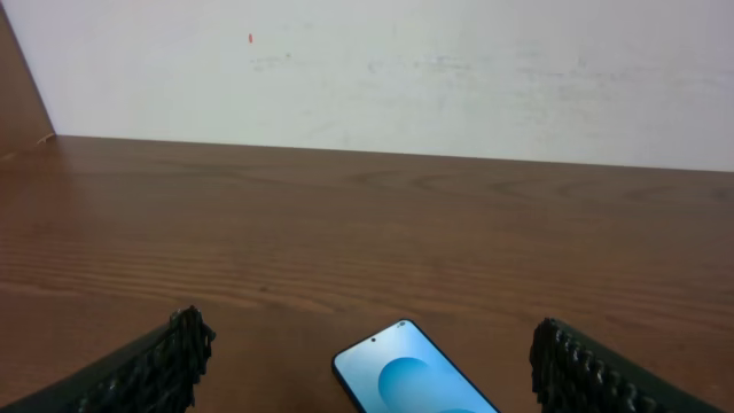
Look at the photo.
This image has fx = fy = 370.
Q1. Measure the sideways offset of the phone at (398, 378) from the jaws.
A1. 20 millimetres right

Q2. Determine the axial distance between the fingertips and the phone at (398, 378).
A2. 109 millimetres

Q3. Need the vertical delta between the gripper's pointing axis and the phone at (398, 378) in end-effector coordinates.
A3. 148 millimetres down

